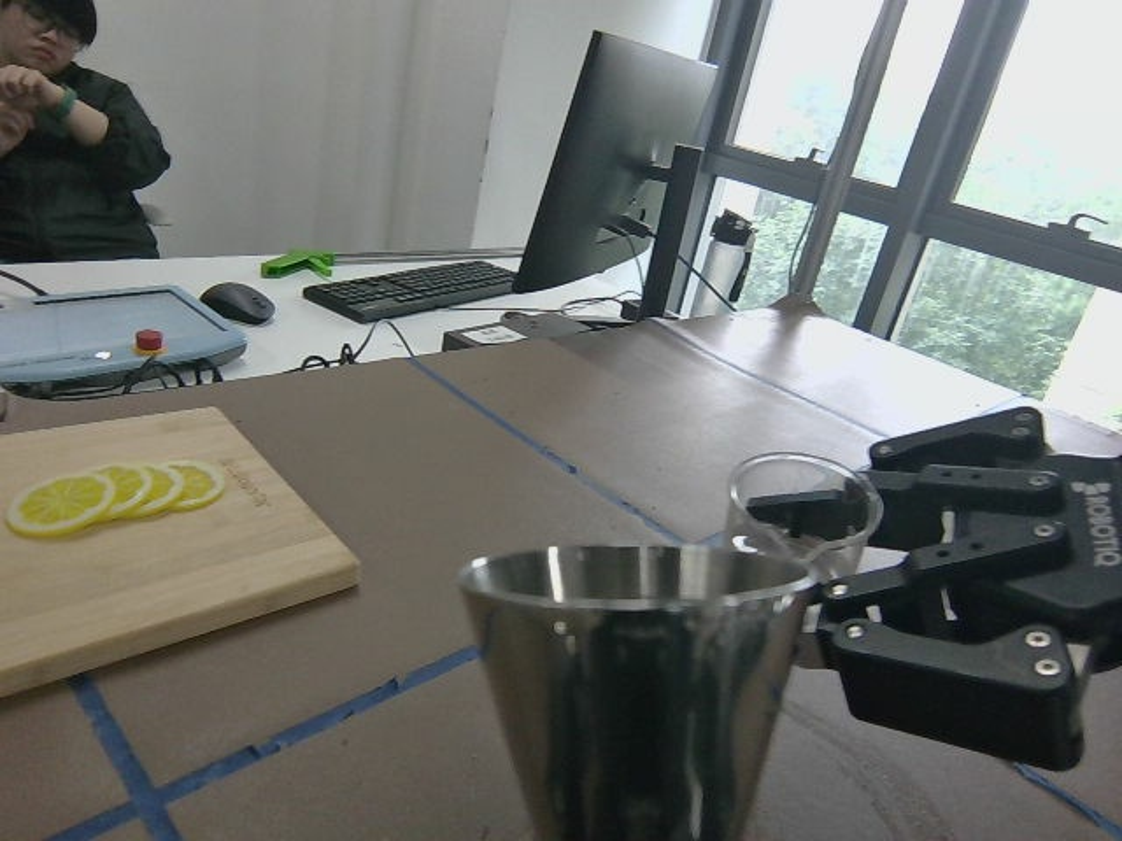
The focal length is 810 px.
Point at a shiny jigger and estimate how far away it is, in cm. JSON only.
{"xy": [637, 664], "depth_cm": 18.6}
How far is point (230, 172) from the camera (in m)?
2.56
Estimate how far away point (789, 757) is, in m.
0.45
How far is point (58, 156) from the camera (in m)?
1.73
